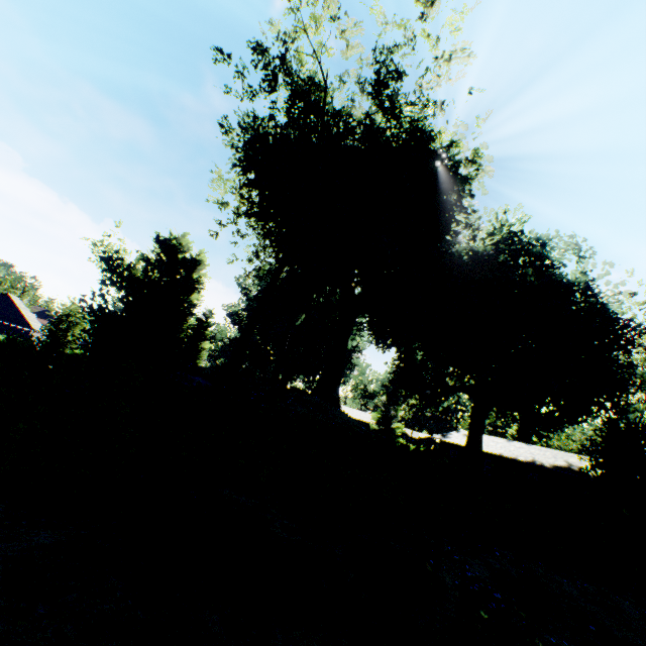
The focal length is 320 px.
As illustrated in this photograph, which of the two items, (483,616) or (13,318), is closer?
(483,616)

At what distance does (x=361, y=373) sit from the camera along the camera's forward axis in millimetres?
65000

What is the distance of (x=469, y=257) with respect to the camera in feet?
85.7

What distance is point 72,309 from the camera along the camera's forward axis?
21766 mm

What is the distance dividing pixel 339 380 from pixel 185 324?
30787mm

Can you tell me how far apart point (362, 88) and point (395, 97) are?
1.93 m

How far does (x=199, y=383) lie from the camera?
19.6ft

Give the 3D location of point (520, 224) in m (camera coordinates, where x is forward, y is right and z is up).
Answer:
(26.50, 16.19, 8.07)

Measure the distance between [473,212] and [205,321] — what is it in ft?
163

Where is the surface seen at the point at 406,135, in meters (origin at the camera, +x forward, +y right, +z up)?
(15.16, 3.91, 8.79)

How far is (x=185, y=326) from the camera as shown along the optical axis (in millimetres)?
50906

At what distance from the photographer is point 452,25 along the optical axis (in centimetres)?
1484

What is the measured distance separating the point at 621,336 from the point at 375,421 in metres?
58.0

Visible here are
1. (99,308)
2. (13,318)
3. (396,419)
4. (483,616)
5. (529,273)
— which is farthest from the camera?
(396,419)

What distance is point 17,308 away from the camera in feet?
176

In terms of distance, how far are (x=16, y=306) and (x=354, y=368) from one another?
58.0 metres

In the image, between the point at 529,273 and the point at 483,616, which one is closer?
the point at 483,616

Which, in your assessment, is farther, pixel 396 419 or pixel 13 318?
pixel 396 419

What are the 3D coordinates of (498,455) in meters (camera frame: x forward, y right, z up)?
(37.78, 20.48, -15.53)

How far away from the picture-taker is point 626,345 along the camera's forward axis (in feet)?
89.8

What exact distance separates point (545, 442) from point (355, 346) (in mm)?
53448

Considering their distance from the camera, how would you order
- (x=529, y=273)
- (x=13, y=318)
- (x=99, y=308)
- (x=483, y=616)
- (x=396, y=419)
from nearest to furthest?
(x=483, y=616), (x=99, y=308), (x=529, y=273), (x=13, y=318), (x=396, y=419)

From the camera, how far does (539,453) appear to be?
3641cm
